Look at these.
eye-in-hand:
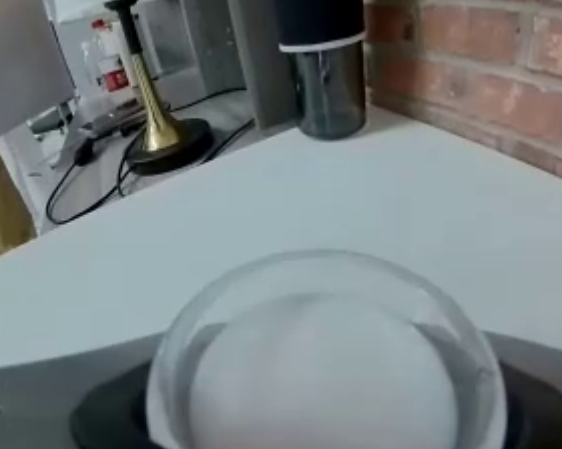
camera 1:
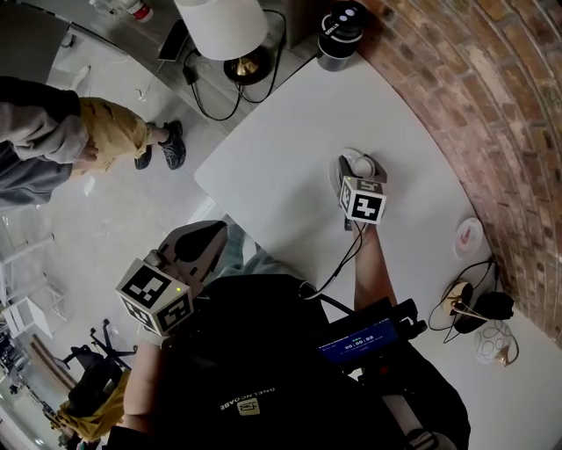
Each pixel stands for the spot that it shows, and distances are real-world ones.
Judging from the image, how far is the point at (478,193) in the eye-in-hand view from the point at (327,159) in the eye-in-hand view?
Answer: 5.8 inches
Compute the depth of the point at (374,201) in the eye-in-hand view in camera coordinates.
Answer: 9.3 inches
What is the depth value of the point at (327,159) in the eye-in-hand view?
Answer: 11.7 inches
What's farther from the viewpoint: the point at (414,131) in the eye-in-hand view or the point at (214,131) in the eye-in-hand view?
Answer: The point at (214,131) in the eye-in-hand view
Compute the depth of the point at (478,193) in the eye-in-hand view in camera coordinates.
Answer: 8.4 inches
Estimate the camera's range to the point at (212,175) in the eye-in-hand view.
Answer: 12.5 inches
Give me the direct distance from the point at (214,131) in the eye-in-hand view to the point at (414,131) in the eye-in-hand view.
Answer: 11.8 inches
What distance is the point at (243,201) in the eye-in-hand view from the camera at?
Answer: 10.7 inches
